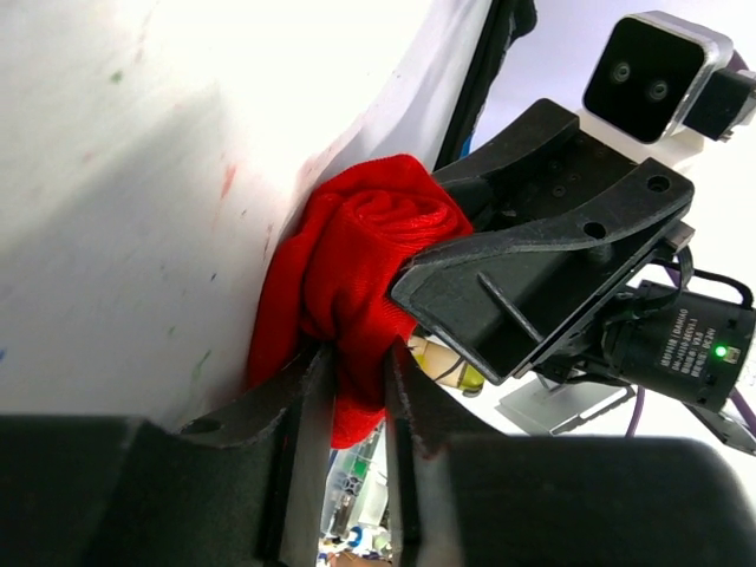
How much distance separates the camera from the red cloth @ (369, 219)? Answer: The red cloth @ (369, 219) sits about 116 mm away.
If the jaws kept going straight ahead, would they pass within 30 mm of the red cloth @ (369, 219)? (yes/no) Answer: No
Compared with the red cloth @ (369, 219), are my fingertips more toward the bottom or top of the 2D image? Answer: The fingertips are closer to the bottom edge than the red cloth @ (369, 219).
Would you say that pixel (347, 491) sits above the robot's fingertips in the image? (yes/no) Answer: No.
